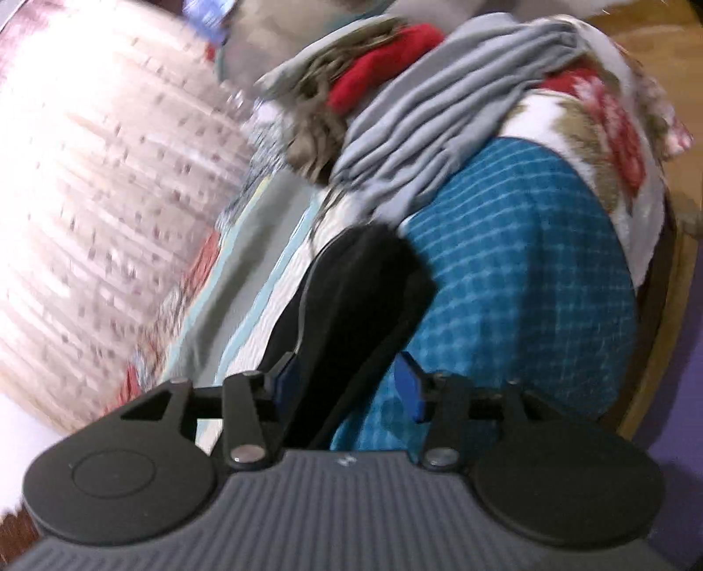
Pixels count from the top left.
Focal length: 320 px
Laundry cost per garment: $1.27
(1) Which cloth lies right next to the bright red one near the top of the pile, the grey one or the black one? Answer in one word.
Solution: Grey
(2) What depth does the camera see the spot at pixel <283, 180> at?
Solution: 70.3cm
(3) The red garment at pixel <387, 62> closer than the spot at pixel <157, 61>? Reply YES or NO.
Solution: YES
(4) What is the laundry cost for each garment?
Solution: The laundry cost is $1.27 per garment.
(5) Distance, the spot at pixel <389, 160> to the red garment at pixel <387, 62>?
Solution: 17.4cm
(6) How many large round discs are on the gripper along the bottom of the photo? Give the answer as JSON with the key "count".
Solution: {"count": 2}
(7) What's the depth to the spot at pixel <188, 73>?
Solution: 115.7cm
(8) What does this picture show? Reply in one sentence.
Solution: A tilted view over a dark gripper shows a pile of clothes and fabrics in many colours and patterns, with a purple surface at the right edge.
